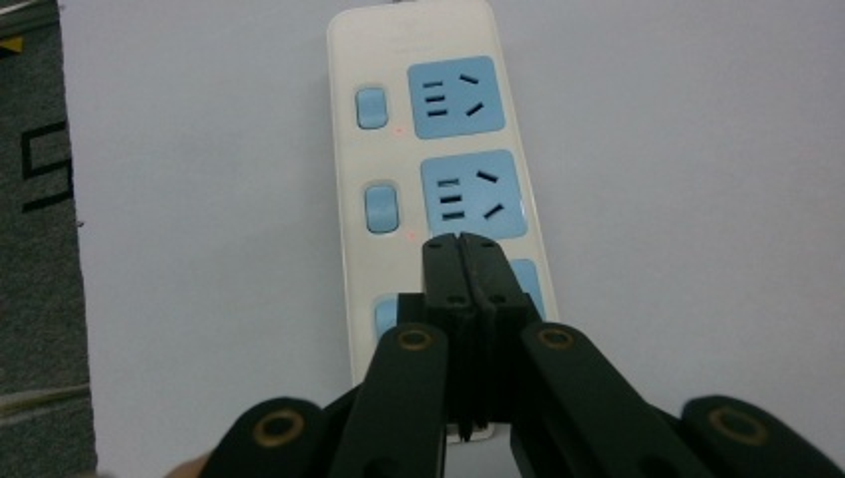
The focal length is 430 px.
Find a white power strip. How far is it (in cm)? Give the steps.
Pixel: (429, 156)
Edge pixels: (339, 196), (527, 175)
Span in pixels = sqrt((527 - 339)**2 + (196 - 175)**2) = 189 px
Physical span ~ 6.9 cm
Distance = focal length * physical span / span in pixels = 430 * 6.9 / 189 = 15.7 cm
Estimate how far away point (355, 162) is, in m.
0.162
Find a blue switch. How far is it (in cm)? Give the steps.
Pixel: (379, 196)
Edge pixels: (381, 186), (381, 234)
Span in pixels = 234 - 186 = 48 px
Physical span ~ 1.8 cm
Distance = focal length * physical span / span in pixels = 430 * 1.8 / 48 = 16.1 cm
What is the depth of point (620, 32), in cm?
20.7
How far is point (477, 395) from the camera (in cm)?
8.0
